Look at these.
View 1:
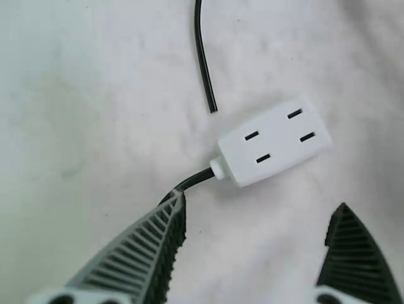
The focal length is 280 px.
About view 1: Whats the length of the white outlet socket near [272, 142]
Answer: Probably 2.2 inches.
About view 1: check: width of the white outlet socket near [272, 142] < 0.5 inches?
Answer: No.
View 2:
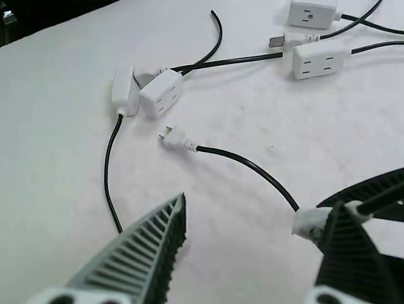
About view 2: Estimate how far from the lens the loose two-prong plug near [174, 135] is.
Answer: Maybe 11.2 inches.
